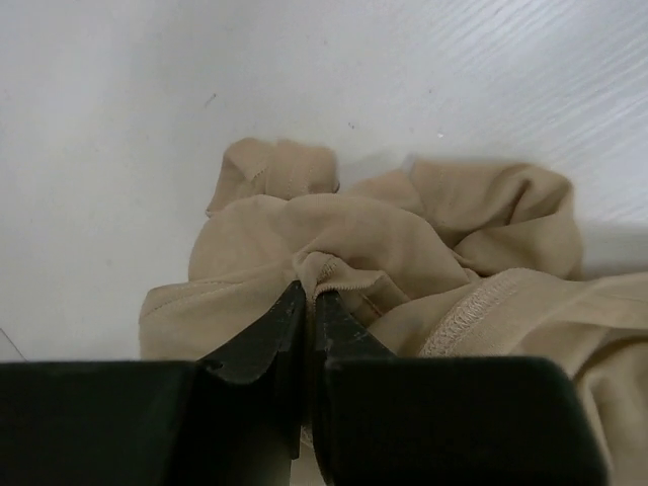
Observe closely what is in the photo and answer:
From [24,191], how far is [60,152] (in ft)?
0.190

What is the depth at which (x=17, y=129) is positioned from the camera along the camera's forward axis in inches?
11.02

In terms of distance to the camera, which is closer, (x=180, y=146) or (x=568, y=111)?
(x=568, y=111)

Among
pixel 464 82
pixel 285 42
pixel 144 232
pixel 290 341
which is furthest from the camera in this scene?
pixel 144 232

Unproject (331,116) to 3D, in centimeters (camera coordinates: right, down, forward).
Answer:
(0.2, -6.6, 19.8)

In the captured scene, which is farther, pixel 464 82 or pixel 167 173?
pixel 167 173

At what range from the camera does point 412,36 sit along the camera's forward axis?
0.174 m

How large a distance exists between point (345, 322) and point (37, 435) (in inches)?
3.00

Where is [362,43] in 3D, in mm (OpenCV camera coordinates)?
(17, -95, 182)

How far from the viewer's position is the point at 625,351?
0.503ft

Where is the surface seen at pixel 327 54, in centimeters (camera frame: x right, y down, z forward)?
(0.0, -9.3, 18.9)

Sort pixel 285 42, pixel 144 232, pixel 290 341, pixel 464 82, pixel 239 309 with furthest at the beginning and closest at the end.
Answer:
pixel 144 232 > pixel 285 42 > pixel 464 82 > pixel 239 309 > pixel 290 341

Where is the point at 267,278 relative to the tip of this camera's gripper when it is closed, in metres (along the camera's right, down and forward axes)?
(-0.017, -0.005, 0.004)

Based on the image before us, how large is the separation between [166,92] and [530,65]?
7.43 inches

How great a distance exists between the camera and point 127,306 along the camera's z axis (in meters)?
0.301

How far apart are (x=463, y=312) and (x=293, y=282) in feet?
0.194

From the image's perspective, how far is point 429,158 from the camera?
0.188m

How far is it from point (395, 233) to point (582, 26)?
0.108 metres

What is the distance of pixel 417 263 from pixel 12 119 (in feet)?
0.994

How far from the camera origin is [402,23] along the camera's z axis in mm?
173

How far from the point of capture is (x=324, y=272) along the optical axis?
138 millimetres

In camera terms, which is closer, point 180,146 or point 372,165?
point 372,165

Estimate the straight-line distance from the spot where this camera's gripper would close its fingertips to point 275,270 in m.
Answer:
0.017

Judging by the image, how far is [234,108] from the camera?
215 mm

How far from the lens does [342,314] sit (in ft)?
0.354

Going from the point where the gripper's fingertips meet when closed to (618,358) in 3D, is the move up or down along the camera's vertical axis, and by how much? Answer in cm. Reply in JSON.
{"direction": "down", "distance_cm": 2.7}

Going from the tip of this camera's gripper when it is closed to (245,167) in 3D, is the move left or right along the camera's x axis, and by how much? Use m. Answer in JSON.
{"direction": "left", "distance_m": 0.036}
